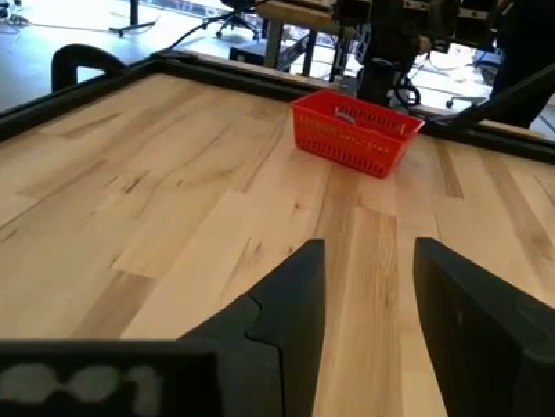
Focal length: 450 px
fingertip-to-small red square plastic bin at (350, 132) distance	432 millimeters
